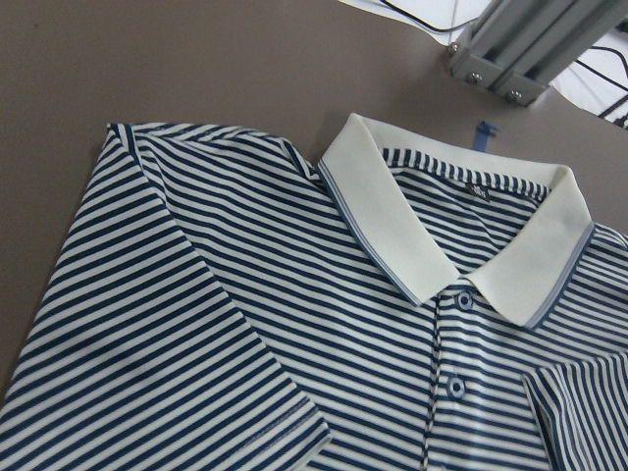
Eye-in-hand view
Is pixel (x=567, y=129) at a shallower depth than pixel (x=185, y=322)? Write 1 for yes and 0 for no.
0
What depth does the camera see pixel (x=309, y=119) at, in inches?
11.1
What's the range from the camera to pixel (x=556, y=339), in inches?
11.0
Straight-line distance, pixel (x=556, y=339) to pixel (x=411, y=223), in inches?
4.6
